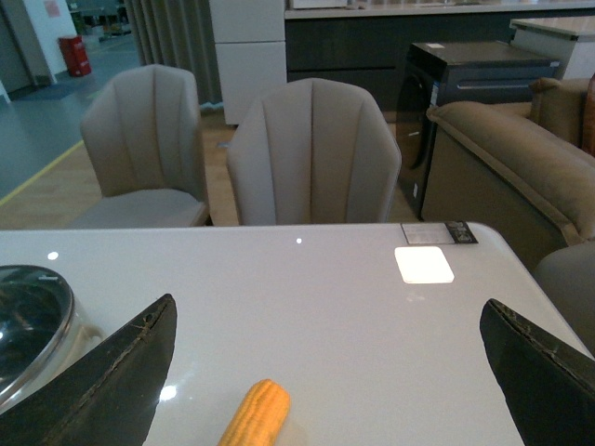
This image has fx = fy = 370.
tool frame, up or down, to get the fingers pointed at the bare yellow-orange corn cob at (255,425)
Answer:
down
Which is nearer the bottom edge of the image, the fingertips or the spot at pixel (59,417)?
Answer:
the spot at pixel (59,417)
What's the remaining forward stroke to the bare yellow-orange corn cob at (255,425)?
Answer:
14.0 cm
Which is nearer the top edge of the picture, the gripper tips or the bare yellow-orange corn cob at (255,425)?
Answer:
the gripper tips
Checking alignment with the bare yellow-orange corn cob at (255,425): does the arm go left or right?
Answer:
left
